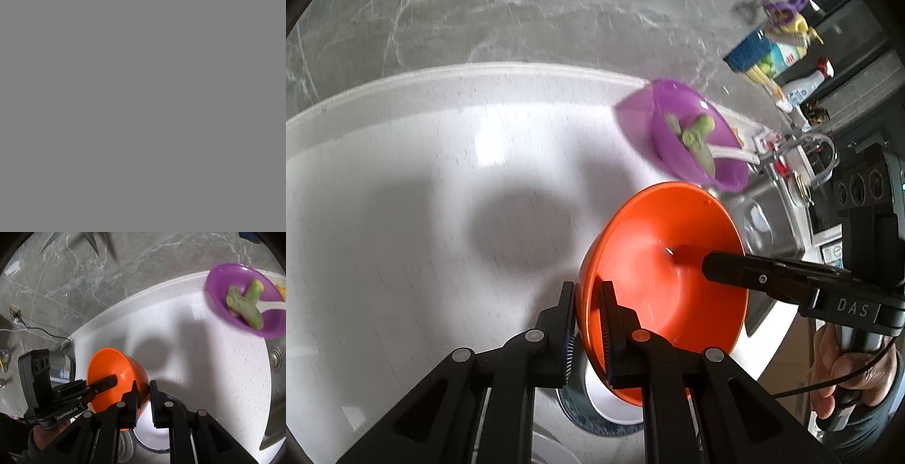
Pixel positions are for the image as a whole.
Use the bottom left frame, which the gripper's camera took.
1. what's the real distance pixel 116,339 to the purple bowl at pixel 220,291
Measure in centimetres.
36.3
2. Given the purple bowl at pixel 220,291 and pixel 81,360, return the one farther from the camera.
pixel 81,360
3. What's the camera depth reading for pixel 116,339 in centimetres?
39.2
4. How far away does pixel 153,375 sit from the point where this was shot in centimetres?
28.0
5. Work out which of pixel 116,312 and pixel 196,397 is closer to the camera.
pixel 196,397
